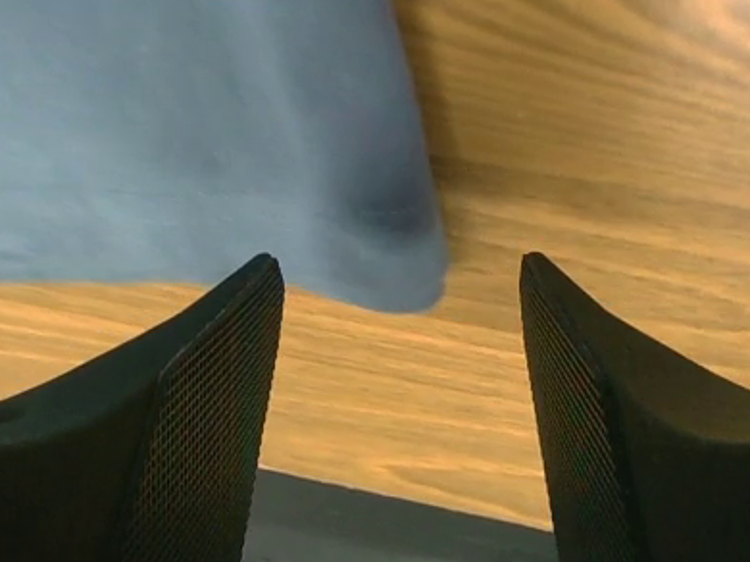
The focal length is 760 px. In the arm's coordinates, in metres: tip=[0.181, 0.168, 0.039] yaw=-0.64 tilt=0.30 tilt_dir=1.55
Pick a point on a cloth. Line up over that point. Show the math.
Cloth: at (106, 56)
Spot straight below the gripper: (416, 210)
Error right in the image ≈ -0.065 m
Error up in the image ≈ 0.032 m
Image right, in the arm's axes = (cos(yaw), sin(yaw)) = (cos(-0.64), sin(-0.64)) = (0.802, -0.597)
Image up, in the arm's axes = (-sin(yaw), cos(yaw)) = (0.597, 0.802)
Move = error right × image right + error up × image up = -0.065 × (0.802, -0.597) + 0.032 × (0.597, 0.802) = (-0.033, 0.064) m
New position = tip + move = (0.181, 0.168) + (-0.033, 0.064) = (0.148, 0.232) m
Distance to move = √((-0.033)² + 0.064²) = 0.072 m
Lined up to begin with (within 0.02 m)? 0.072 ≥ 0.02, so no
